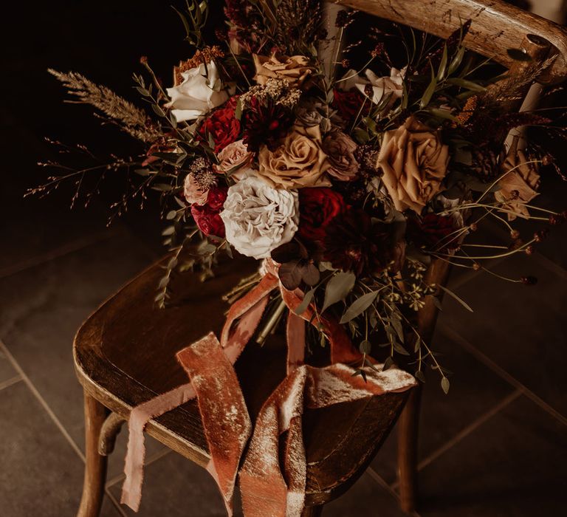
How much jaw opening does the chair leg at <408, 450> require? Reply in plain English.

Looks like 3 cm.

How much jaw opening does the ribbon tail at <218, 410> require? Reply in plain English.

Looks like 5 cm.

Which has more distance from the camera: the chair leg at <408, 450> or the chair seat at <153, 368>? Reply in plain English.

The chair leg is farther.

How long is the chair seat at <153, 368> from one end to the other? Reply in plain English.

It measures roughly 38 cm.

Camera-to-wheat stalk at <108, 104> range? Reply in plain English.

It's 110 cm away.

